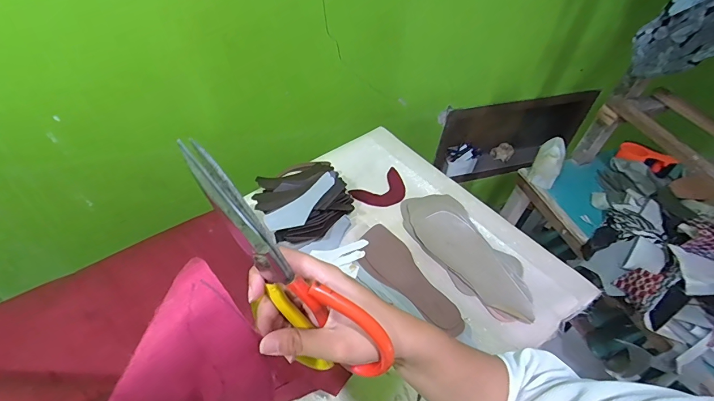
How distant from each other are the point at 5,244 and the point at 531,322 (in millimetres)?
1499

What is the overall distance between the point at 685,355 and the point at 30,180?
5.308 ft

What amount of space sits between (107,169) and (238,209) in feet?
3.511

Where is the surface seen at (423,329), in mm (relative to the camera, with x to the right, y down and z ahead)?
(53, 104, 305)

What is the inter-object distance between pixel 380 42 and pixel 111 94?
27.87 inches

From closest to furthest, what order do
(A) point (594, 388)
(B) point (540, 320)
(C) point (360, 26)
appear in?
(A) point (594, 388) < (B) point (540, 320) < (C) point (360, 26)

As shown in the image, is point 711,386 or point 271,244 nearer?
point 271,244

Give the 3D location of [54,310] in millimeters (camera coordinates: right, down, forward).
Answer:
(-521, 190, 655)

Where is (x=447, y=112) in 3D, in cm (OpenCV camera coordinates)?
(31.5, -30.4, 131.9)

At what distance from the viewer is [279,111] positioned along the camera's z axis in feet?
3.746

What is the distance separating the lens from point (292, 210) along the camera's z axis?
706 mm

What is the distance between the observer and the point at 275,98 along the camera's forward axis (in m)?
1.115

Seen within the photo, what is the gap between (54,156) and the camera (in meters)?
1.004

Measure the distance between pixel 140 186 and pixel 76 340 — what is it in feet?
2.077

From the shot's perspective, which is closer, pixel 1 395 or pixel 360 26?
pixel 1 395

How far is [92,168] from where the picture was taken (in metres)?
1.059

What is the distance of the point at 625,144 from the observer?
107.0cm

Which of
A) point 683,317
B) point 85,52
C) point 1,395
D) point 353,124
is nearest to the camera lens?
point 1,395

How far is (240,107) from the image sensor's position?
1104 millimetres

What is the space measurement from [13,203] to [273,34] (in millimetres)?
886

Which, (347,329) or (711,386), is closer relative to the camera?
(347,329)

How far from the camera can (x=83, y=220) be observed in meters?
1.198

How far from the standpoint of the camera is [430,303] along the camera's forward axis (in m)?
0.677
